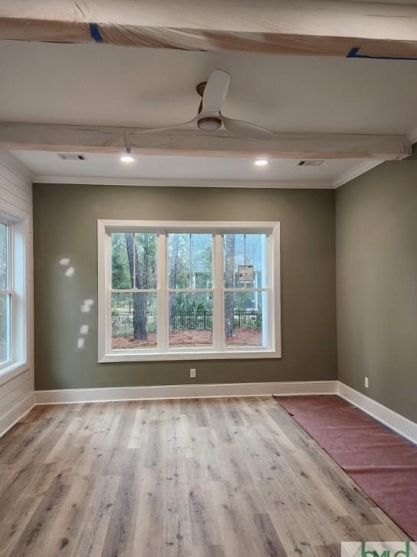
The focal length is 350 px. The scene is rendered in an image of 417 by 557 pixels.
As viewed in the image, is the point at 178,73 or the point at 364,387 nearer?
the point at 178,73

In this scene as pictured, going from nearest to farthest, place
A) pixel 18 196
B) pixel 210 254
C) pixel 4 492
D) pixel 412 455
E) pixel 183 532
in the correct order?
pixel 183 532 → pixel 4 492 → pixel 412 455 → pixel 18 196 → pixel 210 254

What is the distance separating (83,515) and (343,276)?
3889mm

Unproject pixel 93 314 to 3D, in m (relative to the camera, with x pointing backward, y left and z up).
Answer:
(-4.52, 1.47, -0.47)

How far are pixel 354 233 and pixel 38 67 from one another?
12.1 ft

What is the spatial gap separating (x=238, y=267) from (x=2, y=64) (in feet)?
11.1

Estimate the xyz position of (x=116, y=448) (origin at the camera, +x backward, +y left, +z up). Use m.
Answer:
(-3.17, 0.83, -1.54)

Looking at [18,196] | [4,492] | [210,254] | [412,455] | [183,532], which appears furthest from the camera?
[210,254]

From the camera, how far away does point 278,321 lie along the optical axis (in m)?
4.76

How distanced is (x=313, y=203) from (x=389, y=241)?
1.44 metres

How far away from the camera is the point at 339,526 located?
2.09 meters

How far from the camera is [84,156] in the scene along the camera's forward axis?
3.70 metres

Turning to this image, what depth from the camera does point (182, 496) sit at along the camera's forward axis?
7.97 ft

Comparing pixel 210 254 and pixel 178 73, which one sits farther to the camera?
pixel 210 254

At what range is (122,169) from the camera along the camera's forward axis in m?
4.20

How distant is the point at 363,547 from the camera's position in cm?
192

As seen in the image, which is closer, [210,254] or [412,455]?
[412,455]

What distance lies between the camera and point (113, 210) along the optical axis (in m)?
4.60

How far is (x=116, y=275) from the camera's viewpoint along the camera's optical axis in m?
4.71

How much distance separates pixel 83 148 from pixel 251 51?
194cm

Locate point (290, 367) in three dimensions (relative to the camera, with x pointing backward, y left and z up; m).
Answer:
(-4.76, -1.11, -1.21)

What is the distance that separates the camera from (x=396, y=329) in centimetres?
357

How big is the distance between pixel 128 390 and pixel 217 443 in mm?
1703
